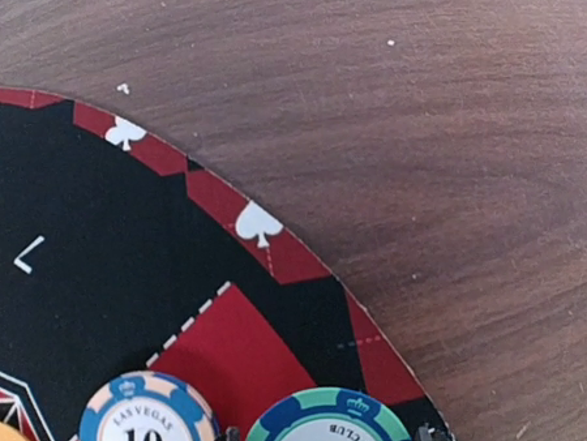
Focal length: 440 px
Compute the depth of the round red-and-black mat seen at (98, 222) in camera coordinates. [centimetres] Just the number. 13.7
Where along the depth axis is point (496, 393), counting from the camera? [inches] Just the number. 4.7
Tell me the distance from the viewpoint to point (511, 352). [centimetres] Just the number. 12.3
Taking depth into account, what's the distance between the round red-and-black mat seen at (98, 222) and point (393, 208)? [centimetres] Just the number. 9.6
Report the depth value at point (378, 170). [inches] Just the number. 5.7
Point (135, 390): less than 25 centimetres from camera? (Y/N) Y
